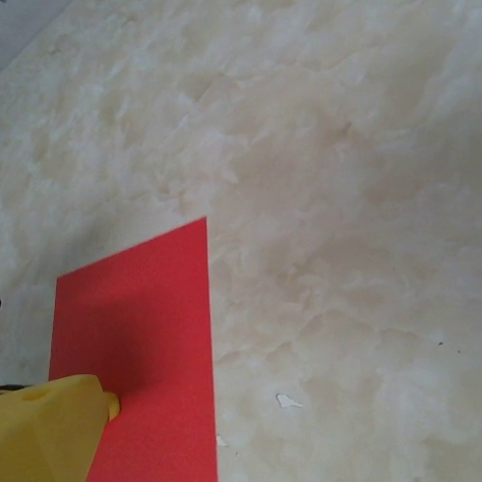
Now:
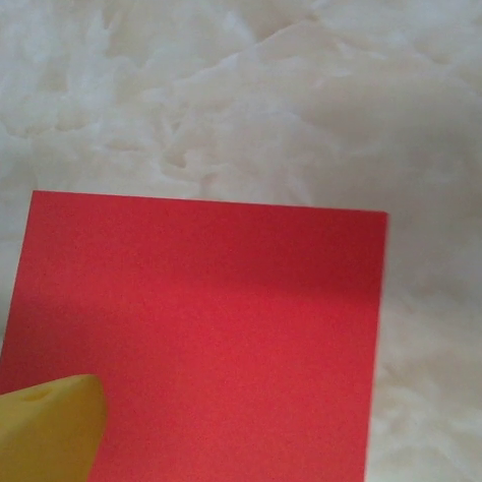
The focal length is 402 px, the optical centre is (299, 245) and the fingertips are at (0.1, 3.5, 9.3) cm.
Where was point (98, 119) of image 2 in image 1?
[124, 185]
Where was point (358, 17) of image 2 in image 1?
[244, 62]
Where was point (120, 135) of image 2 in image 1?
[136, 190]
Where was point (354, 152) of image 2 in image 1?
[255, 139]
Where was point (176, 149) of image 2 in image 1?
[164, 184]
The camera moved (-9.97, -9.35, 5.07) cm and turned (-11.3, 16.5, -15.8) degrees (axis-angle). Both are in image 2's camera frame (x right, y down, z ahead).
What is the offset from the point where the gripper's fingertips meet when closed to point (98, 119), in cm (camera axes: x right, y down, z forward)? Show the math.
Match in image 1: (124, 185)
Lens distortion: small
With the camera's turn undone = (124, 185) rotated by (11.3, -16.5, 15.8) degrees = (-13, 2)
Parallax in y = 2 - 119 = -117 px
Pixels from centre = 2 - 245 = -243 px
Depth = (focal length · move down - pixels from centre · move ahead) / parallax = (402 · (-9.35) - (-243) · 5.07) / (-117) = (-3758.7 - (-1232.01)) / (-117) = -2526.69 / (-117) = 21.6 cm
Right of the camera ≈ -10.9 cm
Down from the camera ≈ -6.9 cm
Offset = (right, down, depth) - fingertips = (-10.9, -6.9, 21.6) - (0.1, 3.5, 9.3) = (-11.0, -10.4, 12.3) cm
Is that point where the fingertips would close? no
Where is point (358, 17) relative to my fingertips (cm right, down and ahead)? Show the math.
Match in image 1: (244, 62)
Lens distortion: small
With the camera's turn undone = (244, 62) rotated by (11.3, -16.5, 15.8) degrees = (181, -90)
Parallax in x = 181 - 358 = -177 px
Pixels from centre = 181 - 299 = -118 px
Depth = (focal length · move right - pixels from centre · move ahead) / parallax = (402 · (-9.97) - (-118) · 5.07) / (-177) = (-4007.94 - (-598.26)) / (-177) = -3409.68 / (-177) = 19.3 cm
Right of the camera ≈ 2.9 cm
Down from the camera ≈ -11.1 cm
Offset = (right, down, depth) - fingertips = (2.9, -11.1, 19.3) - (0.1, 3.5, 9.3) = (2.8, -14.6, 10.0) cm
Is that point where the fingertips would close? no
